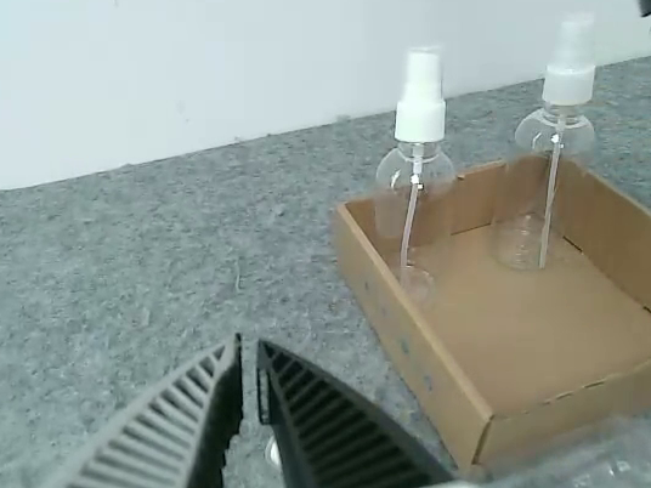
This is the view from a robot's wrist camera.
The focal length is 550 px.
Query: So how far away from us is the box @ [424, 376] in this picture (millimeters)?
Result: approx. 254 millimeters
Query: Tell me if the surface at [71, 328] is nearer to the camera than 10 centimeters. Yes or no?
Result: no
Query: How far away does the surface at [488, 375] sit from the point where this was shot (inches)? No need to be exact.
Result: approx. 11 inches
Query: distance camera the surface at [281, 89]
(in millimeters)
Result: approx. 471 millimeters
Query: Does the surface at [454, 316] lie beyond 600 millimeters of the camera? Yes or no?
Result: no
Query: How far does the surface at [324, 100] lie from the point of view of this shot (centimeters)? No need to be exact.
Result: approx. 49 centimeters
